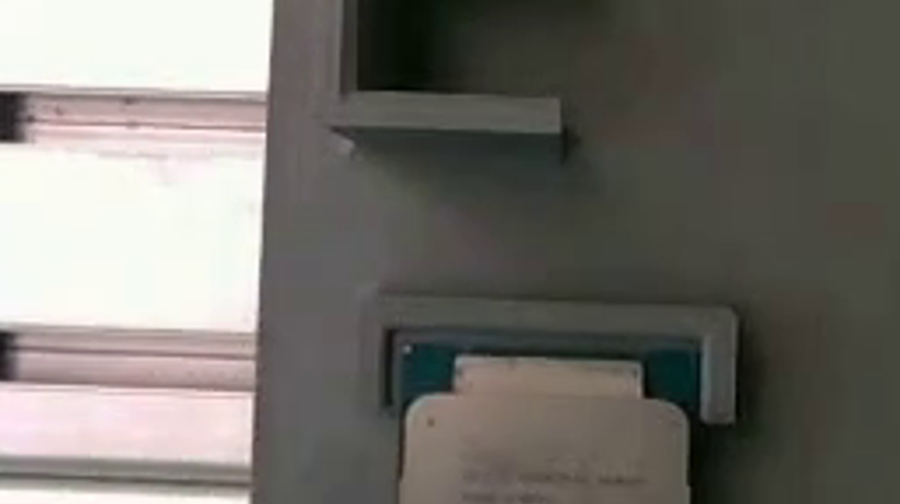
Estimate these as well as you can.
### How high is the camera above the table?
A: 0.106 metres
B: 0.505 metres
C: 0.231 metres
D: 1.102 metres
C

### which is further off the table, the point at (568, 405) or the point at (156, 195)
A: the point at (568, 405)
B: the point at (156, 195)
A

